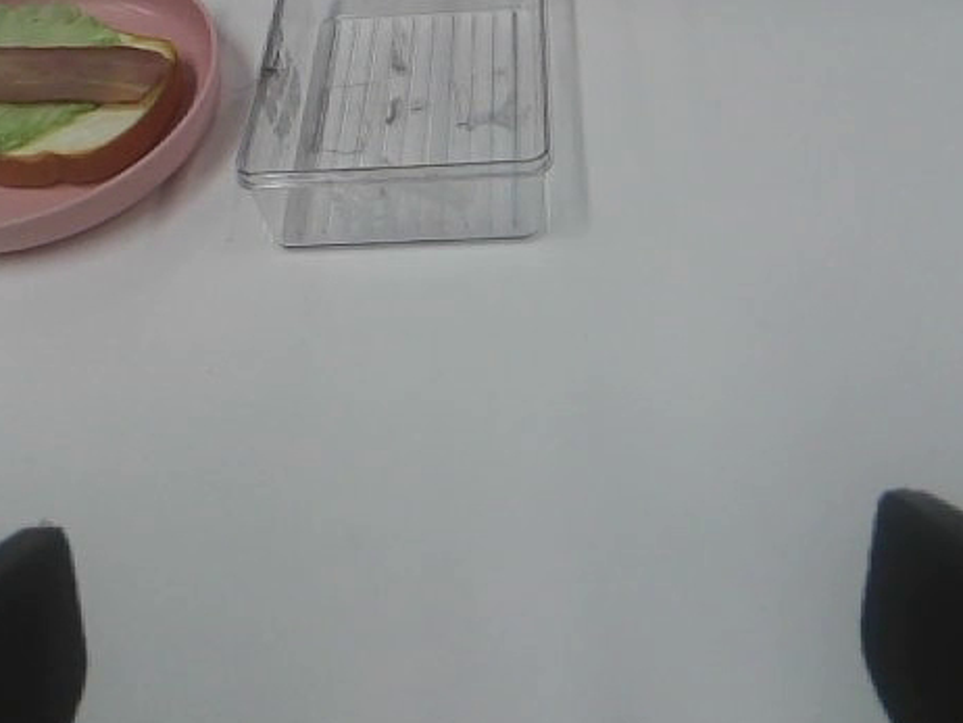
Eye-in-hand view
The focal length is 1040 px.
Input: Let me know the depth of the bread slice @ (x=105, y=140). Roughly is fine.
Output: 19 inches
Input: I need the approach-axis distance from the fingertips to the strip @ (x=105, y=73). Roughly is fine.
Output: 17 inches
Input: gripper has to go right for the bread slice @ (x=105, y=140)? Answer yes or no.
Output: No
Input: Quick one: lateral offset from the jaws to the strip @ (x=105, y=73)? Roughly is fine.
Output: Left by 6 inches
